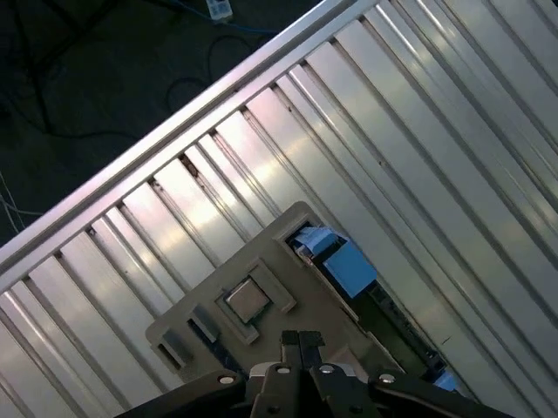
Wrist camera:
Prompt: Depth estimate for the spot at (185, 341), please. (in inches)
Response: Approximately 13 inches.

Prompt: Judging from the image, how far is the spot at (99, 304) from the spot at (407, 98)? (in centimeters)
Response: Approximately 38 centimeters.

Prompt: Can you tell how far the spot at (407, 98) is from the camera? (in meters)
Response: Approximately 0.36 meters.

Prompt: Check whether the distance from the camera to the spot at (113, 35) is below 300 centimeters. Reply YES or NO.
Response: YES.

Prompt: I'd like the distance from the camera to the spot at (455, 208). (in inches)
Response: Approximately 14 inches.

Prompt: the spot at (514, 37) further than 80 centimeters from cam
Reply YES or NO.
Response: NO.

